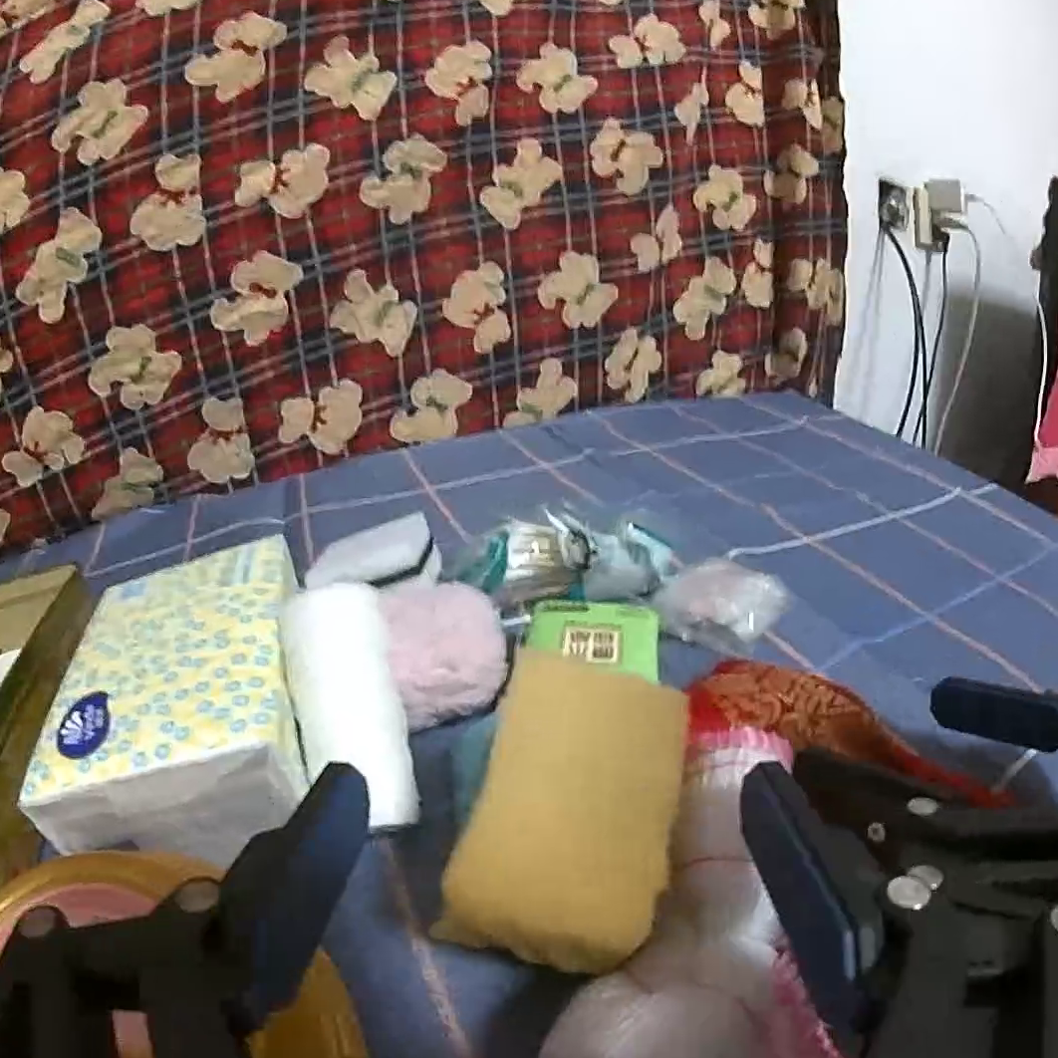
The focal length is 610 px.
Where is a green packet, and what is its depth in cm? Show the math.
Position in the image: (611, 635)
Edges: (532, 611), (658, 647)
Apparent span = sqrt((658 - 532)^2 + (647 - 611)^2) = 131 px
True span ≈ 5.0 cm
Distance = focal length * true span / apparent span = 610 * 5.0 / 131 = 23.3 cm
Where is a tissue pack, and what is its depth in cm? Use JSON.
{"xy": [168, 742], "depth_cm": 14.0}
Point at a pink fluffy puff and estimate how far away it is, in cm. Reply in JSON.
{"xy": [445, 635], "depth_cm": 21.8}
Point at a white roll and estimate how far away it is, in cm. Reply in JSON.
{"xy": [334, 635], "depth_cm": 18.2}
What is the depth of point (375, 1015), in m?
0.126
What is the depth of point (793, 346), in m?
0.606
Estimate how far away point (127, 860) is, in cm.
10.9
